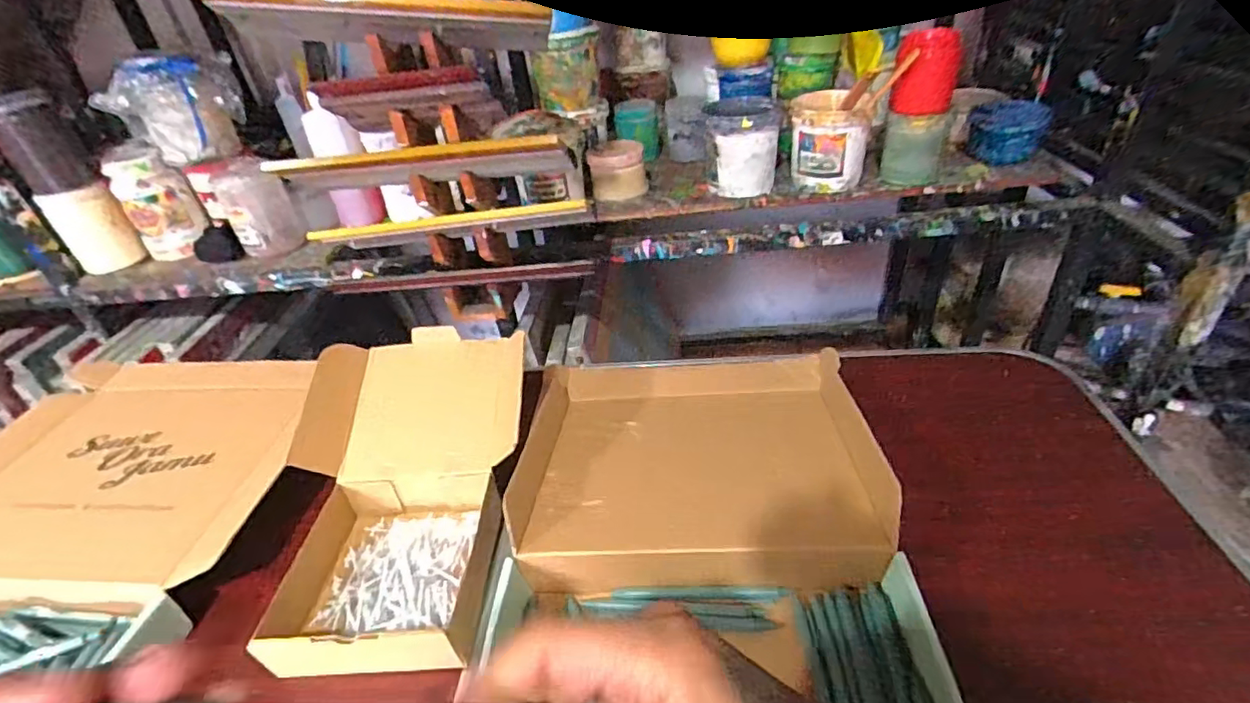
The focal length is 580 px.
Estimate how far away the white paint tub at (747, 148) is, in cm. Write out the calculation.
Edges: (741, 97), (741, 199)
Actual size ≈ 16.4 cm
Apparent size = 199 − 97 = 102 px
Depth = focal length × actual size ÷ apparent size = 580 × 16.4 ÷ 102 = 93.3 cm
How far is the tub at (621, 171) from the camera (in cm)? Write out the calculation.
Edges: (617, 139), (617, 202)
Actual size ≈ 10.6 cm
Apparent size = 202 − 139 = 63 px
Depth = focal length × actual size ÷ apparent size = 580 × 10.6 ÷ 63 = 97.6 cm
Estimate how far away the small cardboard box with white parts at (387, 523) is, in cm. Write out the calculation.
Edges: (431, 326), (354, 674)
Actual size ≈ 33.9 cm
Apparent size = √((431 − 354)² + (674 − 326)²) = 356 px
Depth = focal length × actual size ÷ apparent size = 580 × 33.9 ÷ 356 = 55.2 cm
